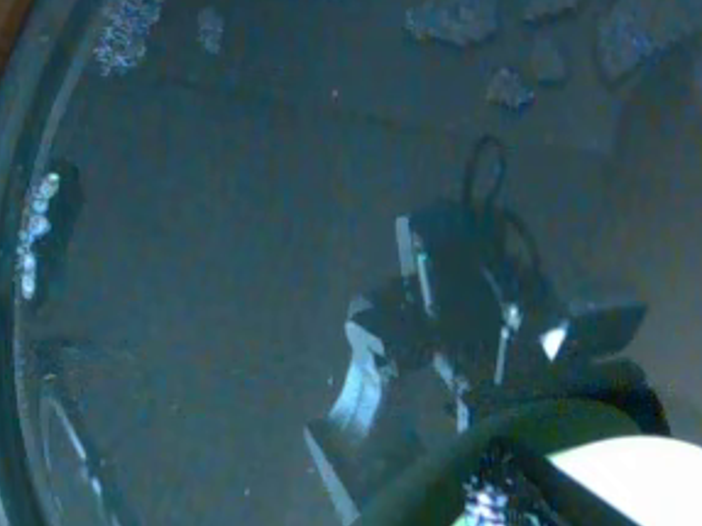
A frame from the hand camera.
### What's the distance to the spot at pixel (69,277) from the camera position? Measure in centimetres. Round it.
approx. 20 cm

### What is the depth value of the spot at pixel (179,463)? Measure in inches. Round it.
approx. 9 in

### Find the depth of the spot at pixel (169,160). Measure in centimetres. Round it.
approx. 20 cm

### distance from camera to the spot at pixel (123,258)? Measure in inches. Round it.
approx. 8 in

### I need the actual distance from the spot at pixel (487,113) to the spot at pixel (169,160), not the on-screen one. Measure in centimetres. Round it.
approx. 10 cm

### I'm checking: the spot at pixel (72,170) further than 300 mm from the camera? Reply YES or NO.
NO

